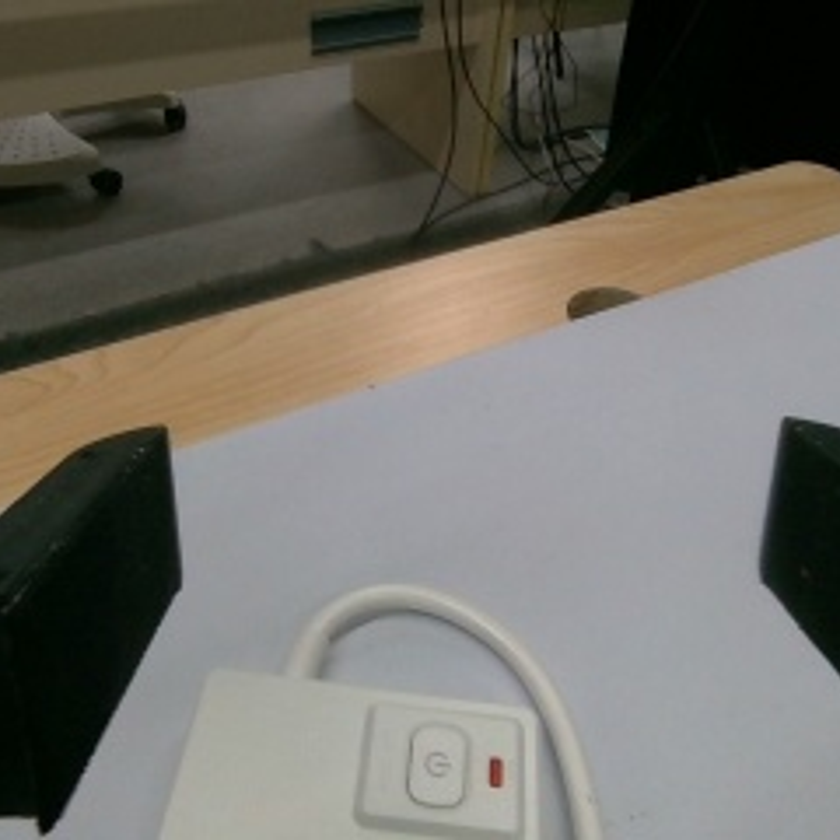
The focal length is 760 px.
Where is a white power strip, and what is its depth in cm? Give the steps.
Pixel: (323, 761)
Edge pixels: (183, 756), (533, 756)
Size in pixels = 533 − 183 = 350 px
Physical size ≈ 8.3 cm
Depth = focal length × physical size ÷ size in pixels = 760 × 8.3 ÷ 350 = 18.0 cm
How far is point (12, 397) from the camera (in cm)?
32.4
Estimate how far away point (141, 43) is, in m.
1.17
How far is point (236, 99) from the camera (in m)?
2.00
